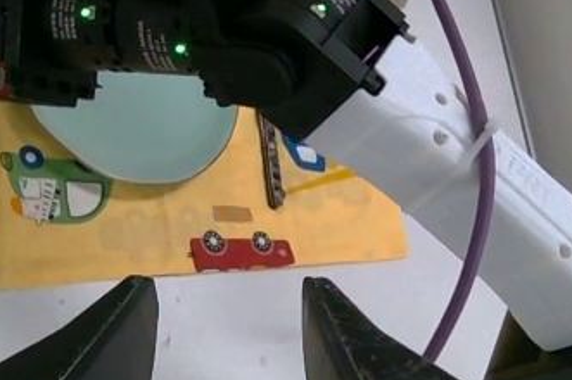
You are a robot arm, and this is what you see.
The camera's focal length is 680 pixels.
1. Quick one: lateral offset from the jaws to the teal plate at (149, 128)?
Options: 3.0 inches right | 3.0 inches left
3.0 inches left
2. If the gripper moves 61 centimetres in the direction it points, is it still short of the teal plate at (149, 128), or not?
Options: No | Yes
No
